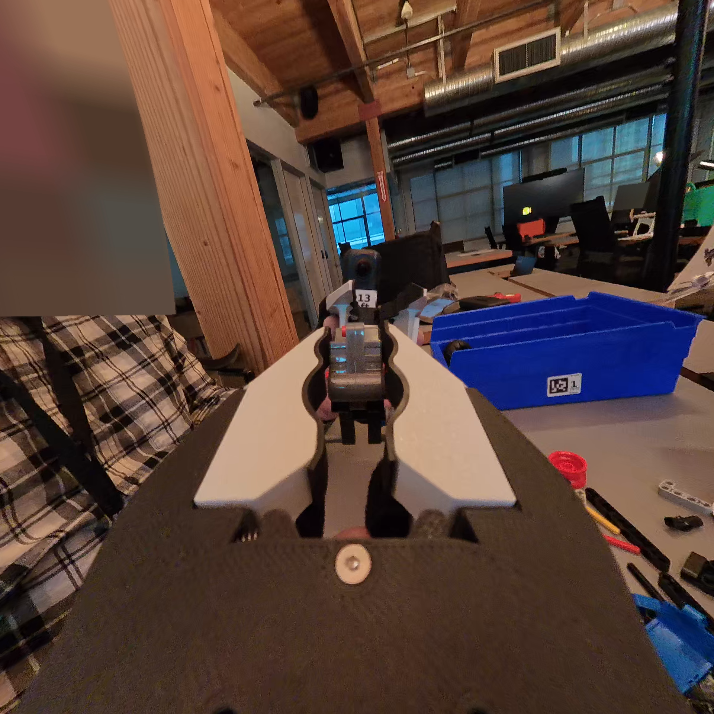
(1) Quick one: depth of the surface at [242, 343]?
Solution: Around 0.729 meters.
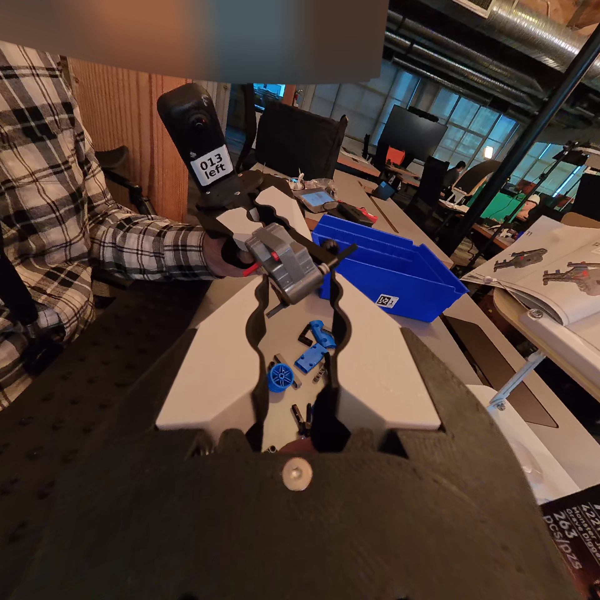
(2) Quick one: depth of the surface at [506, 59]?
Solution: Around 4.185 meters.
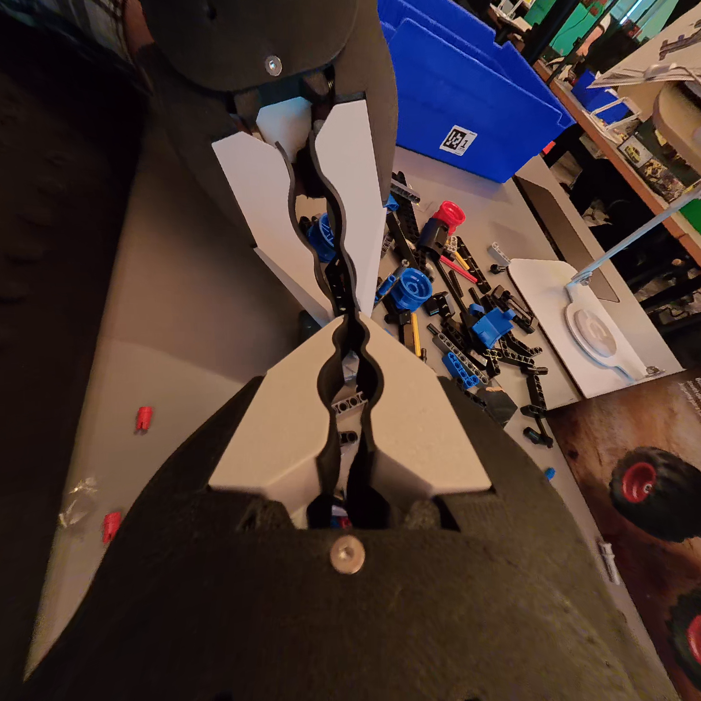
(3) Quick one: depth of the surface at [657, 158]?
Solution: Around 1.355 meters.
